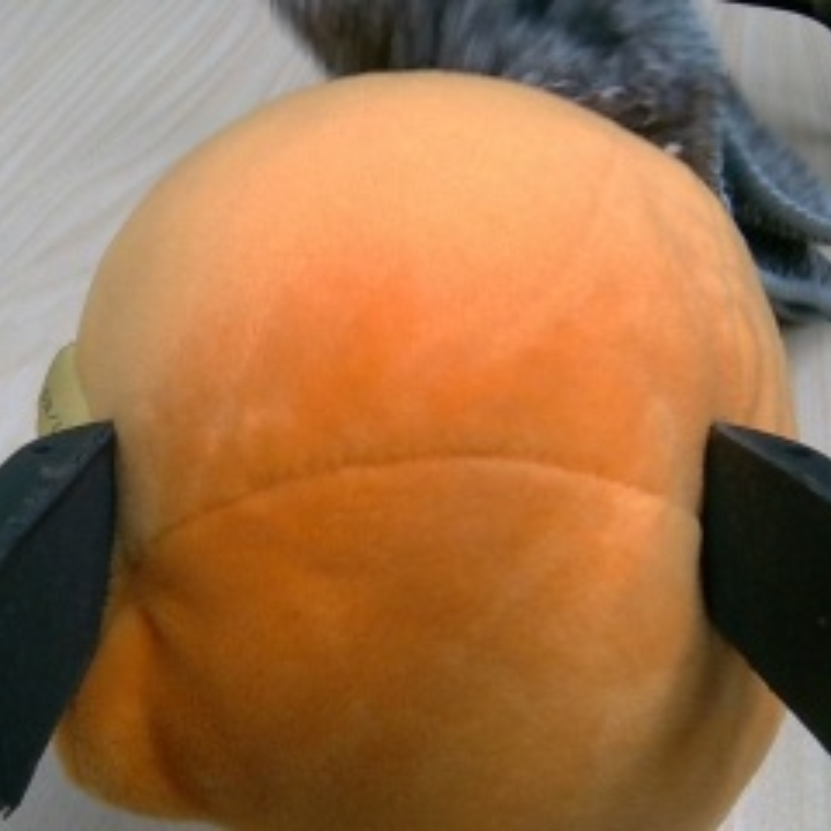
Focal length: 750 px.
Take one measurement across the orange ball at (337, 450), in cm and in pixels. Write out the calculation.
Physical span ≈ 6.8 cm
Opposite edges: (118, 441), (700, 467)
Span in the image = √((700 − 118)² + (467 − 441)²) = 583 px
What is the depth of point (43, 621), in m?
0.071
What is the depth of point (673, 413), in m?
0.085
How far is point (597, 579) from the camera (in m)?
0.079
